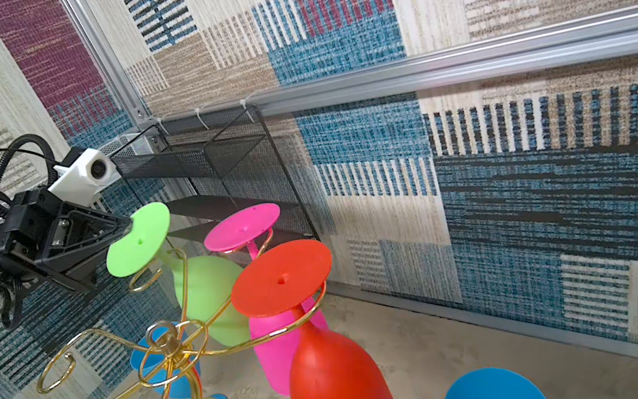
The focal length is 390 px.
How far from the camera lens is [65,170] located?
418 mm

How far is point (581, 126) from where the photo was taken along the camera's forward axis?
43.4cm

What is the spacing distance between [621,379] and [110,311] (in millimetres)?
899

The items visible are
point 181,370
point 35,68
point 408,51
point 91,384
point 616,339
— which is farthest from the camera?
point 91,384

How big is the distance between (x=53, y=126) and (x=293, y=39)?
0.536 m

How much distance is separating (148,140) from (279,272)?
0.645 metres

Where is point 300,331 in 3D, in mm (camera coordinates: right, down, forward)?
(-15, 95, 295)

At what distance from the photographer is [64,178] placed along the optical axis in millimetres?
410

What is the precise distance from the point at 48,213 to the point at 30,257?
0.139 ft

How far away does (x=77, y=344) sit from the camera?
30.80 inches

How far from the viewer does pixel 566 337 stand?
1.814 feet

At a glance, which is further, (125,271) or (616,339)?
(616,339)

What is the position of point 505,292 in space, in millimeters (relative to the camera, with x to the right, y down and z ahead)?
(280, 133, 601)

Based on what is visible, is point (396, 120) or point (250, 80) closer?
point (396, 120)

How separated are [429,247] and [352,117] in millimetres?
233

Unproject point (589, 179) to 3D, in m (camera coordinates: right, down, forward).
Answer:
(0.304, -0.020, 0.457)

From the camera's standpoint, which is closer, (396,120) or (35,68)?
(396,120)

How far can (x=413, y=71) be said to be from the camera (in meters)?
0.441

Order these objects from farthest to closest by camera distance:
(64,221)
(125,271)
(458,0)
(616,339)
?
(616,339) > (458,0) > (64,221) > (125,271)

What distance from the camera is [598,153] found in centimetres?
43.9

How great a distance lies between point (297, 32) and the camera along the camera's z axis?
1.792 ft

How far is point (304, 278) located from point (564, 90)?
13.73 inches

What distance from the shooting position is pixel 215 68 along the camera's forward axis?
2.204ft
